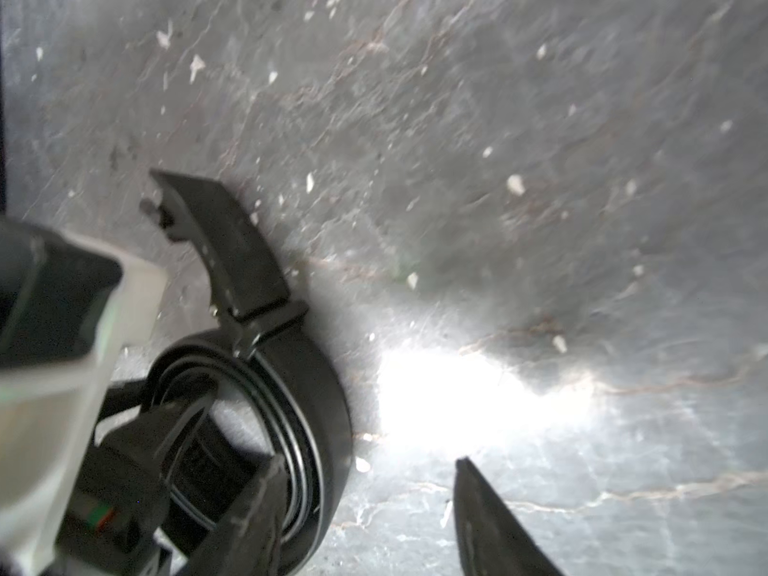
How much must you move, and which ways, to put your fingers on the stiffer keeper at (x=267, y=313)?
48 mm to the left, 17 mm up and 57 mm forward to get there.
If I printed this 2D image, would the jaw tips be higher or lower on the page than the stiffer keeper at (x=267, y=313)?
In the 2D image, the jaw tips appear lower than the stiffer keeper at (x=267, y=313).
